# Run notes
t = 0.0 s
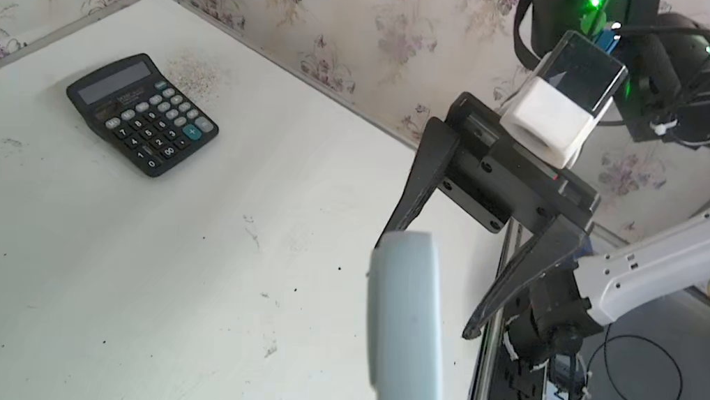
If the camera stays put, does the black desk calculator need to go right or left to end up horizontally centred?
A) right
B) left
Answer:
A
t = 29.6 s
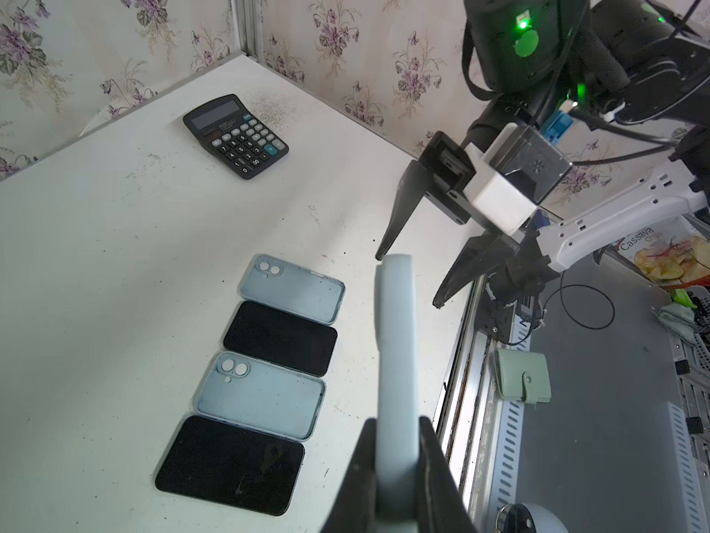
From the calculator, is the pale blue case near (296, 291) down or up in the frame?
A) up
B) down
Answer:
B
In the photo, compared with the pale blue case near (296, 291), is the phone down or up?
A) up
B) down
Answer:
B
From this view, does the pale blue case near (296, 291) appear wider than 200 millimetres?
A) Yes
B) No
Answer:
B
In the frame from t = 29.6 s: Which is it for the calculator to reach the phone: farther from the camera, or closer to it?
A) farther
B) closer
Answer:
B
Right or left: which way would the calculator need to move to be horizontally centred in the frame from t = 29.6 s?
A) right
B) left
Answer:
A
